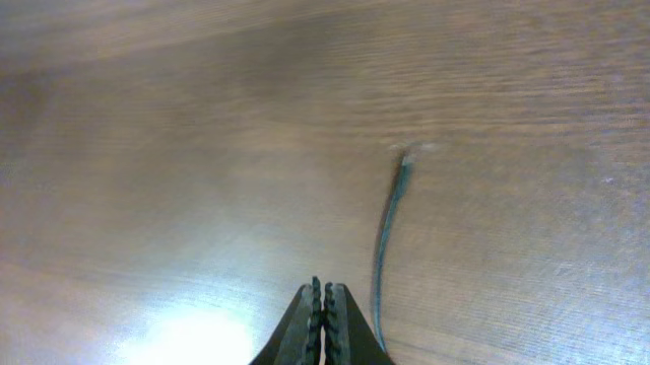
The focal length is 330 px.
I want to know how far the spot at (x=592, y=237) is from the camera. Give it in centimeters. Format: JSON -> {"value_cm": 19.4}
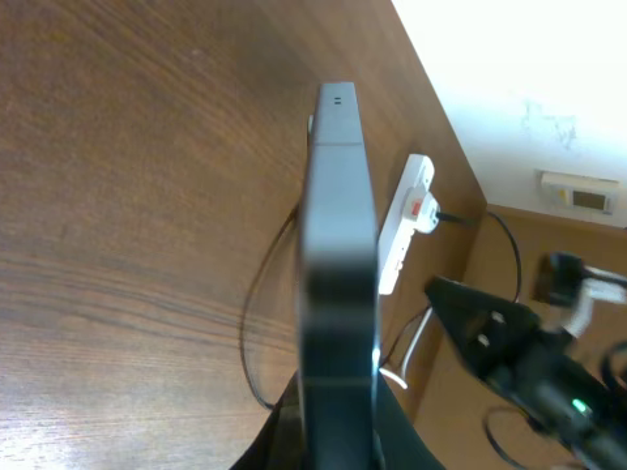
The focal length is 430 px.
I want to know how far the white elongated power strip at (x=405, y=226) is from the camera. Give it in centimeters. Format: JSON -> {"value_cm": 59.1}
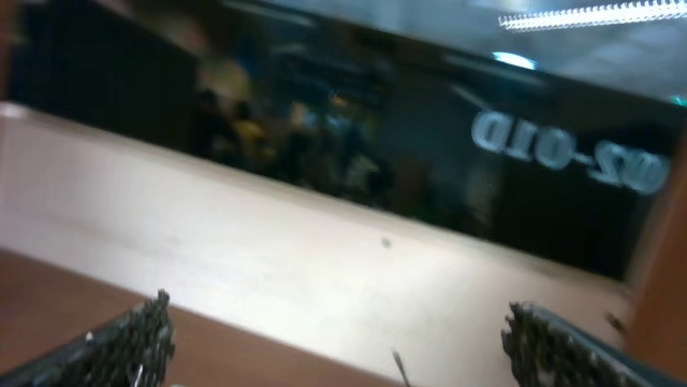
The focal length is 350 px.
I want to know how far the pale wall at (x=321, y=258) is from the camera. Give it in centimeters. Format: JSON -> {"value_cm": 86.6}
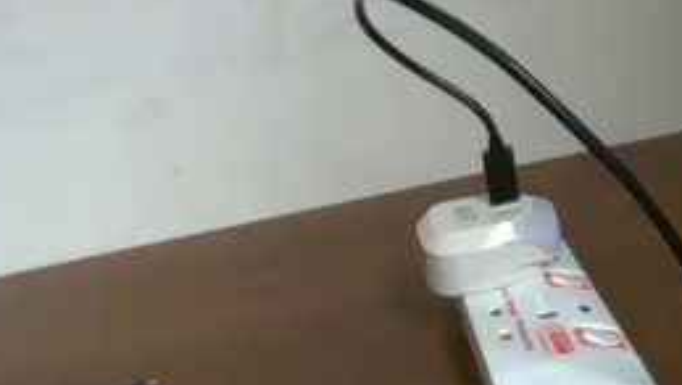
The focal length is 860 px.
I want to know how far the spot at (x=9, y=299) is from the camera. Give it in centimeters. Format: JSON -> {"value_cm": 59.2}
